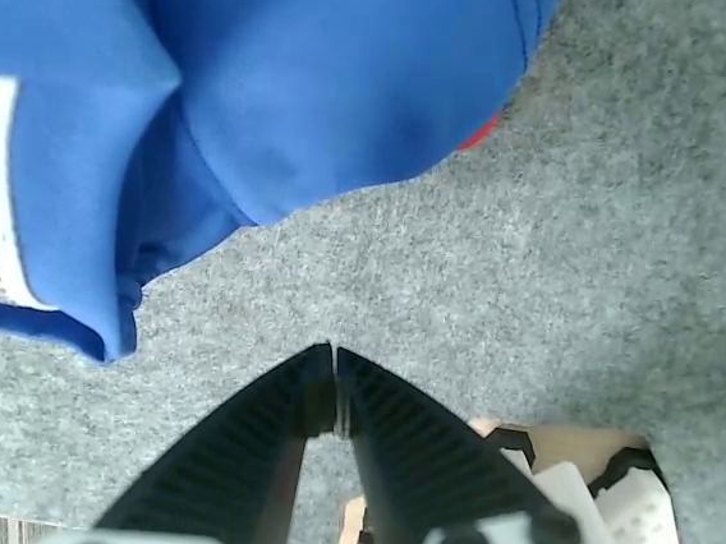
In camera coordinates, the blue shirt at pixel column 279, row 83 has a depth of 4.7 in.
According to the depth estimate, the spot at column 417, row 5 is 4.6 in from the camera.
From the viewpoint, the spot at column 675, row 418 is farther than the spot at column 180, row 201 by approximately 3.4 in.
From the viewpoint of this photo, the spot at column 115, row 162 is 3.6 in away.
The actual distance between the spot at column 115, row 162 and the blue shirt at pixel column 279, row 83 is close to 1.6 in.
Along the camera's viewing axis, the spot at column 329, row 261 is 8.0 in out.
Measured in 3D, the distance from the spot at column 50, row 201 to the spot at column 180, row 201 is 1.8 in.
